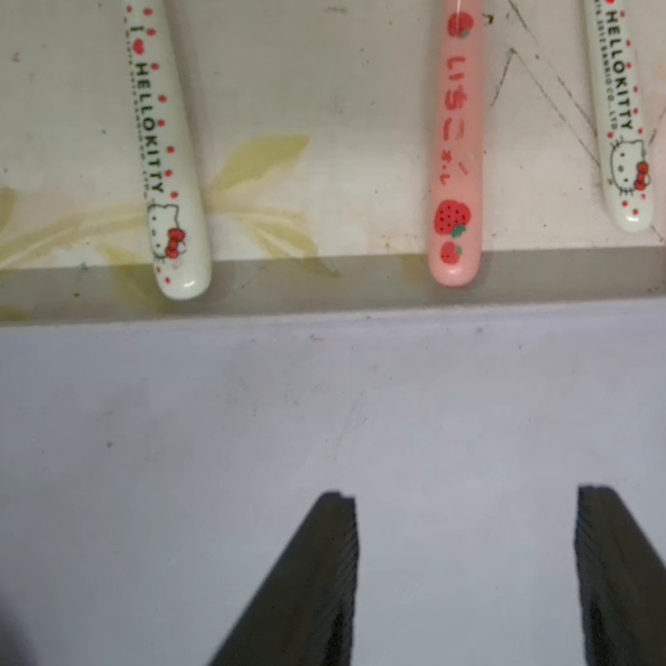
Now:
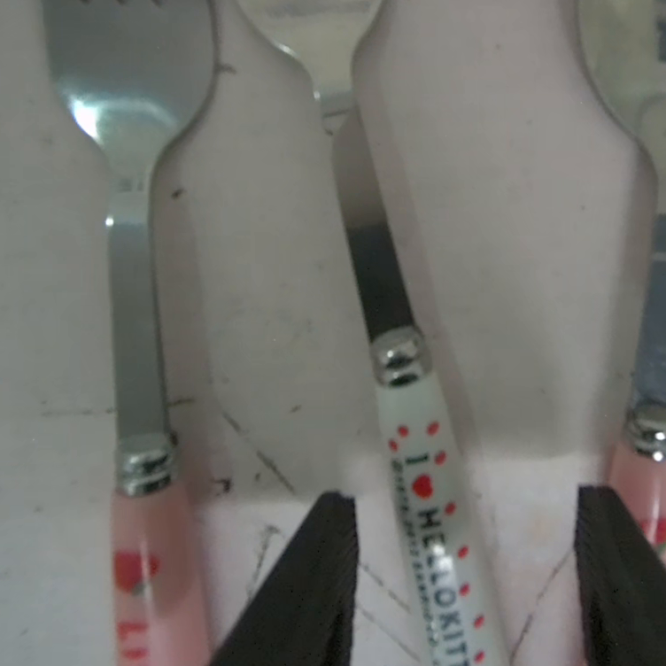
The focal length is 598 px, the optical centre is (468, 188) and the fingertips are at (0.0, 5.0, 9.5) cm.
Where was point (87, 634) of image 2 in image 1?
[405, 108]
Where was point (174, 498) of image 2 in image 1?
out of view
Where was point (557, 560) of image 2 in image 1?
out of view
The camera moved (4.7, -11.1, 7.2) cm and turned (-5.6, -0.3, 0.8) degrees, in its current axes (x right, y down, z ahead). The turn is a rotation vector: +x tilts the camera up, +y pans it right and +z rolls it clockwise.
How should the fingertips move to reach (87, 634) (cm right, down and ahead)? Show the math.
Match in image 1: (405, 108)
Lens distortion: small
Corrected for the turn = (405, 108) rotated by (5.6, 0.3, -0.8) degrees = (406, 48)
Disparity in y = 48 - 634 = -586 px
Pixels from centre = 48 - 188 = -140 px
Depth = (focal length × move down - pixels from centre × move ahead) / disparity = (598 × (-11.1) - (-140) × 7.2) / (-586) = (-6637.8 - (-1008)) / (-586) = -5629.8 / (-586) = 9.6 cm
Right of the camera ≈ -6.1 cm
Down from the camera ≈ 6.8 cm
From the fingertips = (right, down, depth) - fingertips = (-6.1, 6.8, 9.6) - (0.0, 5.0, 9.5) = (-6.1, 1.8, 0.1) cm
Is that point where the fingertips would close? no
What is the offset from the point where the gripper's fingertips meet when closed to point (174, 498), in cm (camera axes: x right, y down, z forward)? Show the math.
Match in image 1: out of view, so can't triangulate
Depth ≈ 9.0 cm
Right of the camera ≈ -4.5 cm
Down from the camera ≈ 4.4 cm
From the fingertips = (right, down, depth) - fingertips = (-4.5, 4.4, 9.0) - (0.0, 5.0, 9.5) = (-4.5, -0.6, -0.5) cm
Is that point where the fingertips would close? maybe
